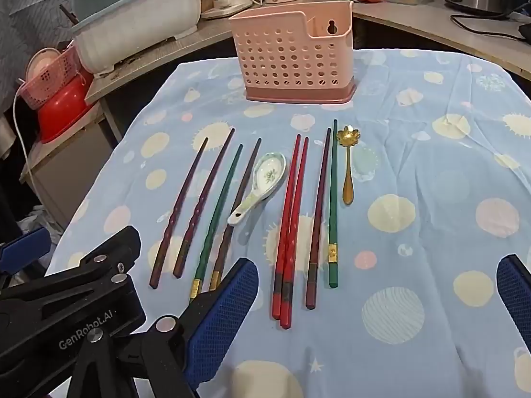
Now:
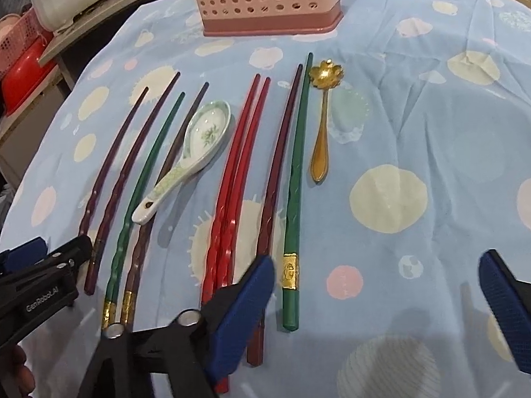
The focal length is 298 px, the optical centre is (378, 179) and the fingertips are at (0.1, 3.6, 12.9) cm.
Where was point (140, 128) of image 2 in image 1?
[210, 168]
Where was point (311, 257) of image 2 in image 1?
[345, 246]
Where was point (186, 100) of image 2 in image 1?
[245, 150]
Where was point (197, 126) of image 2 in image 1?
[260, 169]
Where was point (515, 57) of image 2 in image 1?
[484, 115]
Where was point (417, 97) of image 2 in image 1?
[409, 151]
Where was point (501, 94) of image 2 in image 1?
[469, 144]
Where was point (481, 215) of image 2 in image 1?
[450, 222]
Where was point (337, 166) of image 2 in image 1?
[359, 196]
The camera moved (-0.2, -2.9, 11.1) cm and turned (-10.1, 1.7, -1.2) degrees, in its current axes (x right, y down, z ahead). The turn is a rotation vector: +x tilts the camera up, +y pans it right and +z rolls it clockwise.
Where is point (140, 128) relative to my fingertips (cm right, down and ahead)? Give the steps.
Same point in image 1: (210, 168)
Lens distortion: too large to triangulate
Estimated depth ≈ 20.5 cm
Right of the camera ≈ -21.9 cm
Down from the camera ≈ -4.7 cm
From the fingertips = (right, down, depth) - fingertips = (-21.9, -4.7, 20.5) - (0.1, 3.6, 12.9) = (-22.0, -8.3, 7.6) cm
Between the fingers? no
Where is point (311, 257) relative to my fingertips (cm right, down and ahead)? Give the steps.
Same point in image 1: (345, 246)
Lens distortion: small
With the camera's turn undone = (345, 246) rotated by (10.1, -1.7, 1.2) degrees = (336, 192)
Shift in y = 192 - 257 = -65 px
Pixels from centre = 192 - 179 = 13 px
Depth = (focal length · move down - pixels from centre · move ahead) / shift = (298 · (-2.9) - 13 · 11.1) / (-65) = (-864.2 - 144.3) / (-65) = -1008.5 / (-65) = 15.5 cm
Right of the camera ≈ -3.6 cm
Down from the camera ≈ 4.3 cm
From the fingertips = (right, down, depth) - fingertips = (-3.6, 4.3, 15.5) - (0.1, 3.6, 12.9) = (-3.7, 0.7, 2.6) cm
Between the fingers? no
